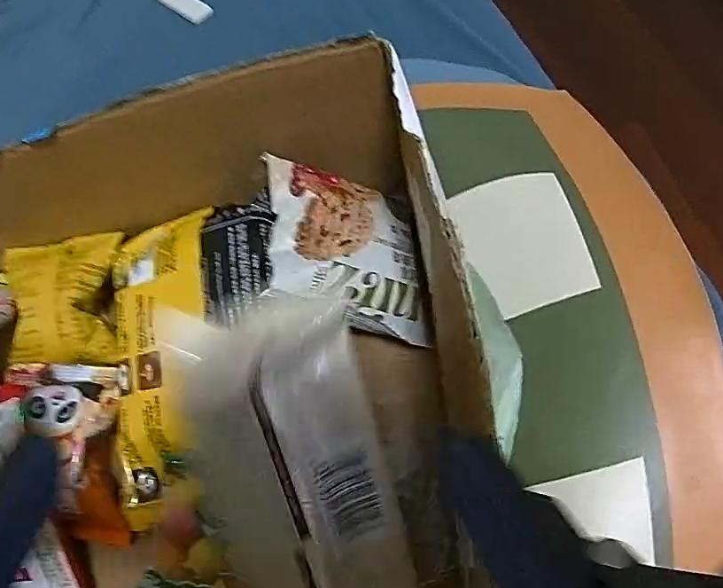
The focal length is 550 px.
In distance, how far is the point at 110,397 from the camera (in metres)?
0.241

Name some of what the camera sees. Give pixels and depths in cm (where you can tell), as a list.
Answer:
- green-and-white checkered blanket (523, 237): 25.4 cm
- blurred clear packet (328, 467)

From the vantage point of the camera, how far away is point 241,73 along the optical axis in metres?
0.215

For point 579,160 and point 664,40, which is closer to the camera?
point 579,160

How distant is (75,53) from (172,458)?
1.031m

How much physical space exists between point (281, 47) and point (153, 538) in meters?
0.806

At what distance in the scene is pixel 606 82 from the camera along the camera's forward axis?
4.171 ft

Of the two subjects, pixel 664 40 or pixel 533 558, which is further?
pixel 664 40

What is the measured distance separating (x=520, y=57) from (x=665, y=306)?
67.5 centimetres

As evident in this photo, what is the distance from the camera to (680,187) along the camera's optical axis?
1141 mm

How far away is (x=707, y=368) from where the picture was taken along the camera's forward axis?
0.202 meters

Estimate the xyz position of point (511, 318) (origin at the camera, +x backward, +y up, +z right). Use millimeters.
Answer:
(-240, -11, 68)

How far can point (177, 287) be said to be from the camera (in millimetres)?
245

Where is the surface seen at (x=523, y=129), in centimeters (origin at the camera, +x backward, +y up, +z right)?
(-29.9, 9.3, 9.7)

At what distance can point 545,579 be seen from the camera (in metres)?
0.075

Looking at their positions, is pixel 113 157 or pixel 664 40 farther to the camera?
pixel 664 40

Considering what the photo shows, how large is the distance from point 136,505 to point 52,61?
3.473 feet

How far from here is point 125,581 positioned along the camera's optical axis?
22.5cm
